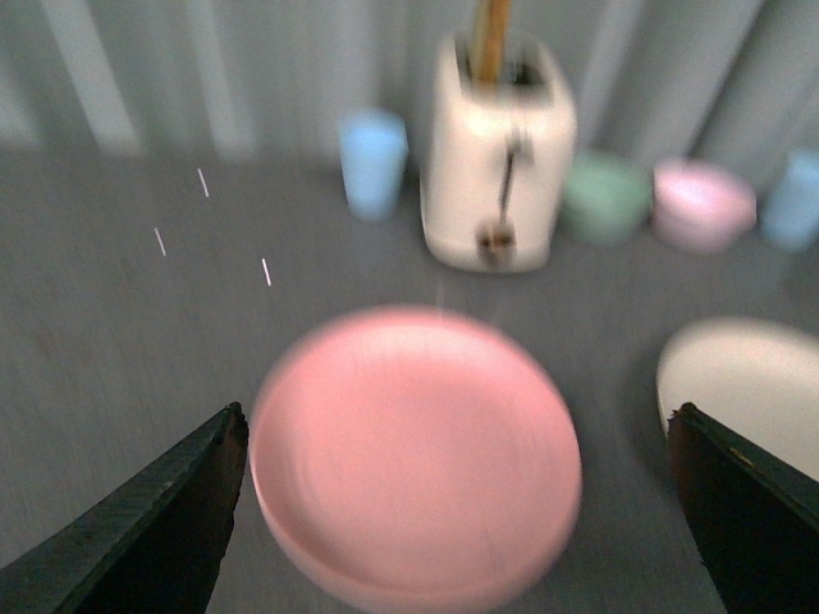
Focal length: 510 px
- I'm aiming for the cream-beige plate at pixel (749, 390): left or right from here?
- Right.
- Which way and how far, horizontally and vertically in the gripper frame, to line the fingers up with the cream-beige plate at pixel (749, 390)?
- 284 millimetres right and 205 millimetres down.
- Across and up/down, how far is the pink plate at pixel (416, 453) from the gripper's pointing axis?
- 3 millimetres left and 203 millimetres down.
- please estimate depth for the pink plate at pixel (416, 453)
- 370 millimetres.
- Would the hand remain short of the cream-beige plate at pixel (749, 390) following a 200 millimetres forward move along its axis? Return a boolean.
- True
